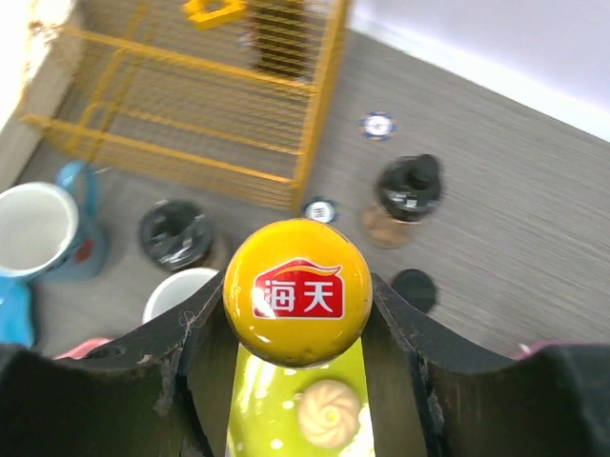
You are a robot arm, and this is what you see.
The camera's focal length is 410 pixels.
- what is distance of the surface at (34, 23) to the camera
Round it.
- Roughly 35 cm
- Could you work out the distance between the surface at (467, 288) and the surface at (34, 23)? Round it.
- Roughly 49 cm
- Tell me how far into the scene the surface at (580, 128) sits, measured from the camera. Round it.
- Roughly 52 cm
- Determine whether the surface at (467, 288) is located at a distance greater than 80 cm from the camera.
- No
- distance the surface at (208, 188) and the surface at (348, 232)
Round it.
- Roughly 17 cm
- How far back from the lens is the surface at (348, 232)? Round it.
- Roughly 47 cm
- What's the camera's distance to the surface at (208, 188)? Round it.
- Roughly 48 cm
